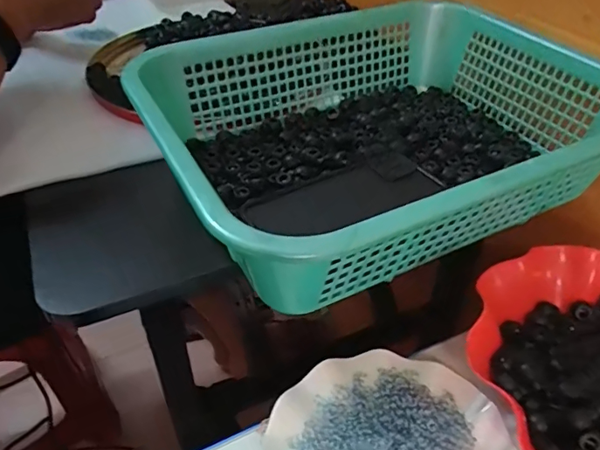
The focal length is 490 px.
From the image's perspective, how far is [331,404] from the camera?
1.287ft

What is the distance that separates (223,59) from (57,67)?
1.018 feet

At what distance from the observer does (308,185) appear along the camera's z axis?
1.392ft

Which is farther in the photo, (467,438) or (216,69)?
(216,69)

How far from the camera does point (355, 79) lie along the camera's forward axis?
1.831 ft

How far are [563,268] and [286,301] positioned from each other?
0.915 feet

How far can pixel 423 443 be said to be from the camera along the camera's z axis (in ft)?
1.195

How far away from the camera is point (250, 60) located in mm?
486

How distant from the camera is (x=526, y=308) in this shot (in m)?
0.444

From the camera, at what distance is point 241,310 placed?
0.563 m

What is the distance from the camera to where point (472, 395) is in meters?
0.392

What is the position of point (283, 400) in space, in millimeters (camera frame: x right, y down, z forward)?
(-13, 136, 385)

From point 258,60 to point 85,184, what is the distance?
0.684ft

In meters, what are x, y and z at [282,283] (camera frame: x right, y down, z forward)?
(-0.011, 0.035, 0.295)

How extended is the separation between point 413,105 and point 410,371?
0.960ft

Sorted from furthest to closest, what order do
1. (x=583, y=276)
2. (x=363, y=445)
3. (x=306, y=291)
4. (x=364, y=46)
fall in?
(x=364, y=46) → (x=583, y=276) → (x=363, y=445) → (x=306, y=291)

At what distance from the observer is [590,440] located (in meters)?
0.325

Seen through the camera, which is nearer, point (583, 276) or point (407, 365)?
point (407, 365)

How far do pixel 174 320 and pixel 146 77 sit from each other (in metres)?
0.272

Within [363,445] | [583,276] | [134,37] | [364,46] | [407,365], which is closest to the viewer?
[363,445]

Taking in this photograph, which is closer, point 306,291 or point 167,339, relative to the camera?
point 306,291

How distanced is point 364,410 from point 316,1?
64.3 cm

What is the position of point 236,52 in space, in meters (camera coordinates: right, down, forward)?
(-0.062, -0.167, 0.477)
